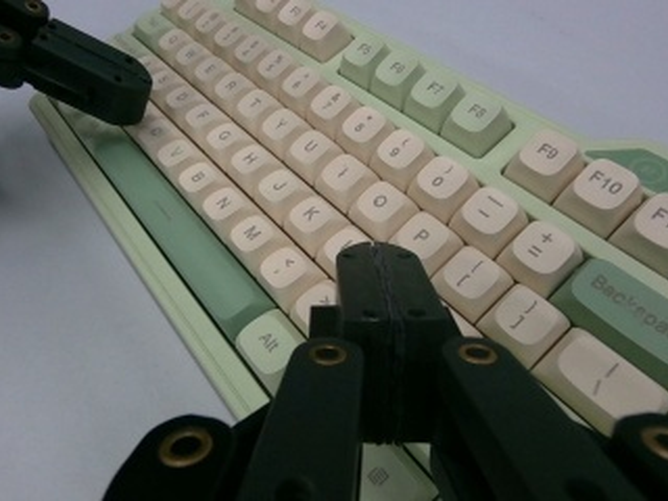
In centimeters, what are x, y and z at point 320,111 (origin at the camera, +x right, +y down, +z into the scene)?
(-0.5, -5.4, 17.5)

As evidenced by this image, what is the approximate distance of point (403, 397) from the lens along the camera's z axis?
75 millimetres

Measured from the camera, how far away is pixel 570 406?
113mm

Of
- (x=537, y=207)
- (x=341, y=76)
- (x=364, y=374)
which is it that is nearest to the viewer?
(x=364, y=374)

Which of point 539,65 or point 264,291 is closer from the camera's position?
point 264,291

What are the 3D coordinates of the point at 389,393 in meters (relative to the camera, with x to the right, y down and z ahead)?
(0.009, 0.024, 0.075)

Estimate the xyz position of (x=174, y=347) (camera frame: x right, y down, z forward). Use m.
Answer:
(-0.060, 0.036, 0.170)

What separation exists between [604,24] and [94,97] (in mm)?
236

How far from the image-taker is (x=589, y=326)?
0.118 m

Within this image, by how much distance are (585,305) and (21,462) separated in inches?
7.41

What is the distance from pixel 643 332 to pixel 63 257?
0.721 ft

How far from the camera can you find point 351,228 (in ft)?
0.489

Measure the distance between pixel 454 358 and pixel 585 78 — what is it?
7.61 inches

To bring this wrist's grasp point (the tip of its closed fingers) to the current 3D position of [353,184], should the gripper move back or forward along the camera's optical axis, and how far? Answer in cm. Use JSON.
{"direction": "forward", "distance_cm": 4.4}

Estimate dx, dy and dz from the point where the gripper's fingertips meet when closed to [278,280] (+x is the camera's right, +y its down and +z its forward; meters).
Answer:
(-0.026, 0.003, 0.031)

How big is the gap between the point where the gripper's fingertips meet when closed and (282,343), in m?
0.038

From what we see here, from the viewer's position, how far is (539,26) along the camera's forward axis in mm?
231

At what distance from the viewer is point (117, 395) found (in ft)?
0.536

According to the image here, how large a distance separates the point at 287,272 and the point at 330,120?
65mm

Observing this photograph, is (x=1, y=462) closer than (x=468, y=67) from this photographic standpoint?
Yes

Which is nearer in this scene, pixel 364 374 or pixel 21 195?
pixel 364 374

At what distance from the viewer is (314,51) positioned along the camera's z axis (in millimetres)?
199

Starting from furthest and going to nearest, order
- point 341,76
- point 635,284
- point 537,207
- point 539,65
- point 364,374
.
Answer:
point 539,65 → point 341,76 → point 537,207 → point 635,284 → point 364,374

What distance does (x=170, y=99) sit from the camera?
20.3 cm

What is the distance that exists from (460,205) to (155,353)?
0.122 m

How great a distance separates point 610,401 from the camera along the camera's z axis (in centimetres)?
10.7

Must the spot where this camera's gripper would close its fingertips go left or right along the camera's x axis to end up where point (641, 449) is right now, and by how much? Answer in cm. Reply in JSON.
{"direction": "right", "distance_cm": 2.7}
